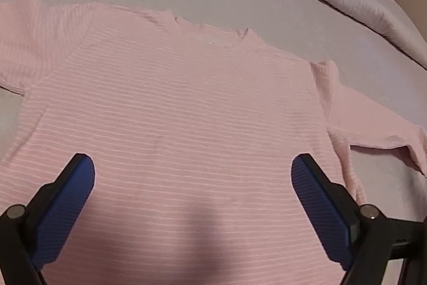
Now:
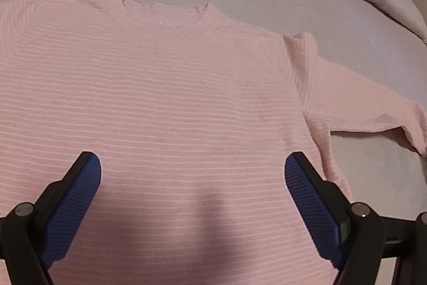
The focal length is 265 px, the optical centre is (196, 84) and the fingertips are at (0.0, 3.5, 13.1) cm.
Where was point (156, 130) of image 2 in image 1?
[212, 133]
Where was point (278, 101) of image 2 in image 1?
[307, 117]
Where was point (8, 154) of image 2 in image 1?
[74, 143]
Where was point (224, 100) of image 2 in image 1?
[265, 112]
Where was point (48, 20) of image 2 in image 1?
[109, 26]
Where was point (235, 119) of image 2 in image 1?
[274, 129]
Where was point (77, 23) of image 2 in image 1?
[136, 33]
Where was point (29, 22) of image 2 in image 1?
[90, 26]
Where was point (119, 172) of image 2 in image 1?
[182, 165]
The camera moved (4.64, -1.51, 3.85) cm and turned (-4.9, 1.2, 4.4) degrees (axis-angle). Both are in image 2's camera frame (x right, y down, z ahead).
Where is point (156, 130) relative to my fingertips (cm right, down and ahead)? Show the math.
Same point in image 1: (212, 133)
Lens distortion: small
Without the rotation = (212, 133) rotated by (4.9, -1.2, -4.4) degrees = (209, 109)
Disparity in x = 209 - 156 = 53 px
Pixels from centre = 209 - 196 = 13 px
Depth = (focal length × move right - pixels from centre × move ahead) / disparity = (265 × 4.64 - 13 × 3.85) / 53 = (1229.6 - 50.05) / 53 = 1179.55 / 53 = 22.3 cm
Right of the camera = (x - centre x) × depth / focal length = (156 - 196) × 22.3 / 265 = -3.4 cm
Down from the camera = (y - centre y) × depth / focal length = (130 - 84) × 22.3 / 265 = 3.9 cm
Offset = (right, down, depth) - fingertips = (-3.4, 3.9, 22.3) - (0.0, 3.5, 13.1) = (-3.4, 0.4, 9.2) cm
Between the fingers? no
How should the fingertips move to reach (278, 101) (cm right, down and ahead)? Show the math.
Same point in image 1: (307, 117)
Lens distortion: too large to triangulate
Depth by eye ≈ 27.9 cm
Right of the camera ≈ 8.9 cm
Down from the camera ≈ 1.9 cm
Offset = (right, down, depth) - fingertips = (8.9, 1.9, 27.9) - (0.0, 3.5, 13.1) = (8.9, -1.6, 14.8) cm
Between the fingers? no
